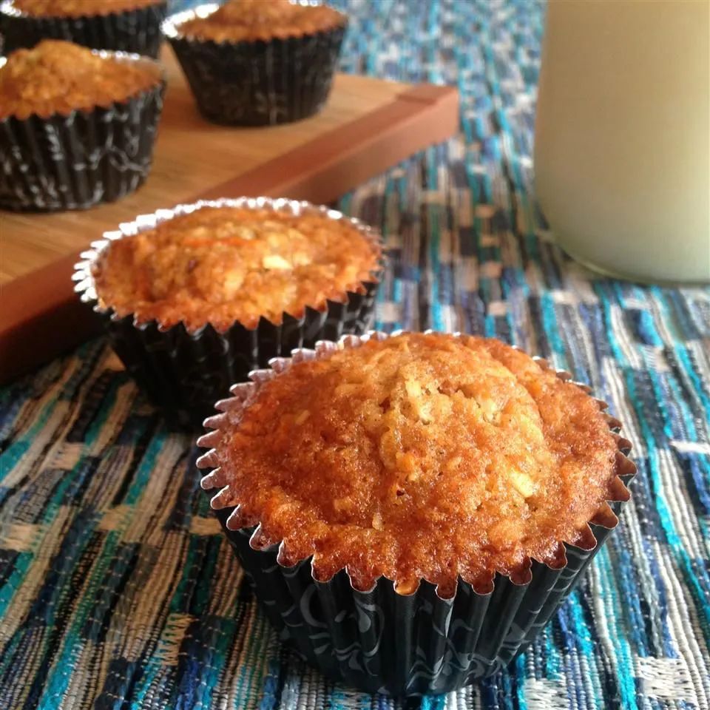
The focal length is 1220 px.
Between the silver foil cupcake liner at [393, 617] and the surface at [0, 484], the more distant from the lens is the surface at [0, 484].
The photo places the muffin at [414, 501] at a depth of 8 in.
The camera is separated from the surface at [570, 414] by 9 in.
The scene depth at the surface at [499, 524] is 8 in.
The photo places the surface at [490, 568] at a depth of 7 in.
